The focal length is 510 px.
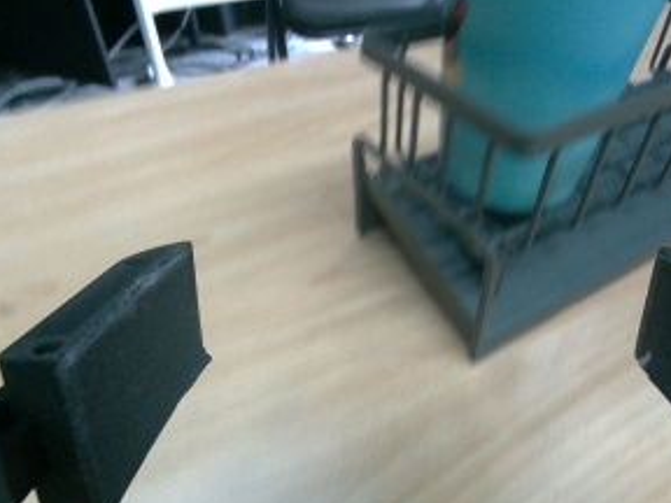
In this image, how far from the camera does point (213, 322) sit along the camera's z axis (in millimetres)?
225

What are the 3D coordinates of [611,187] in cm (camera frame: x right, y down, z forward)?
(13.2, -3.1, 23.2)

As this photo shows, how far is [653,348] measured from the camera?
8.6 cm

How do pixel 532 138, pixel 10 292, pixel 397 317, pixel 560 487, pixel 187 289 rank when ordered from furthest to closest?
pixel 10 292 > pixel 397 317 > pixel 560 487 > pixel 532 138 > pixel 187 289

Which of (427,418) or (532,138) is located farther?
(427,418)

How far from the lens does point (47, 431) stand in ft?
0.21

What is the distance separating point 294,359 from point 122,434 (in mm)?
138

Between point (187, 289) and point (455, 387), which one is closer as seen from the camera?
point (187, 289)

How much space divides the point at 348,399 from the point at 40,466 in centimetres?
13.9

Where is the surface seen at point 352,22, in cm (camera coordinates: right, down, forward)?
(3.7, -46.9, 103.3)

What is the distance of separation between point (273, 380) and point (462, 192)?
10.7cm

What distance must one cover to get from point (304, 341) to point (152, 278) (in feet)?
0.46

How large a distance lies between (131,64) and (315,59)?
1.70 m

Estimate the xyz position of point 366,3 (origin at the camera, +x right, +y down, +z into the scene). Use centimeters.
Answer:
(6.7, -51.9, 105.6)

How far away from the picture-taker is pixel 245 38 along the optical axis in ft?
6.78

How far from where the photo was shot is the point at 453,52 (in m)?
0.17

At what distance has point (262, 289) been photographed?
0.24 metres

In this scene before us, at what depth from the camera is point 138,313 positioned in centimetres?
7.5

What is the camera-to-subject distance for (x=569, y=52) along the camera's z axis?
0.15 m

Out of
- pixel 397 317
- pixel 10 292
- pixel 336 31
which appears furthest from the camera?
pixel 336 31

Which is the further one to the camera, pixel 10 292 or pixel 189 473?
pixel 10 292

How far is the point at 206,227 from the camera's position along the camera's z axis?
0.27 meters

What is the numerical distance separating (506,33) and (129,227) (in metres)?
0.21
